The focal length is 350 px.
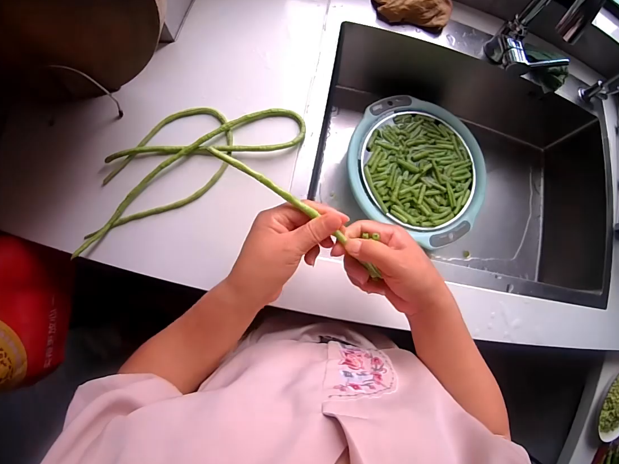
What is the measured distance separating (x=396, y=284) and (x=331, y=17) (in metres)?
0.42

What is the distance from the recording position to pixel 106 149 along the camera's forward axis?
17.00 inches

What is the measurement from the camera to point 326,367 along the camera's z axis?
0.30 metres

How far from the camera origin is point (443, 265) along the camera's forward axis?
0.44 m

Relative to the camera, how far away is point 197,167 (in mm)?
434

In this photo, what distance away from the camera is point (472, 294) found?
0.43 meters

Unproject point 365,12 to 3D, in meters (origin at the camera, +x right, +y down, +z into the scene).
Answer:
(0.098, -0.366, 0.489)

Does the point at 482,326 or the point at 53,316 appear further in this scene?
the point at 53,316

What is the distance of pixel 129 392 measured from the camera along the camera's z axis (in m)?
0.25

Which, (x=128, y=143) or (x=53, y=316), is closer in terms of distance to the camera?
(x=128, y=143)

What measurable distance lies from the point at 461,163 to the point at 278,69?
1.200 feet

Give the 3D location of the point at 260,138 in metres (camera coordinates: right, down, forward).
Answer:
(-0.063, -0.122, 0.440)

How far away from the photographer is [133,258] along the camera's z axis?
1.380 ft

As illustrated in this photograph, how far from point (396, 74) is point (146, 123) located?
0.59m

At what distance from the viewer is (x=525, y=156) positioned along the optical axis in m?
0.72

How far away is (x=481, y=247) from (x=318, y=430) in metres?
0.58

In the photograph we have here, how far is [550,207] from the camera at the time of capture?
66.3cm

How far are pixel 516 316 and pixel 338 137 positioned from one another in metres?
0.46

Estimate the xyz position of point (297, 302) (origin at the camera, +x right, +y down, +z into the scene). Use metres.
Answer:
(-0.015, 0.090, 0.439)

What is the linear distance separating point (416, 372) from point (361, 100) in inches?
28.95
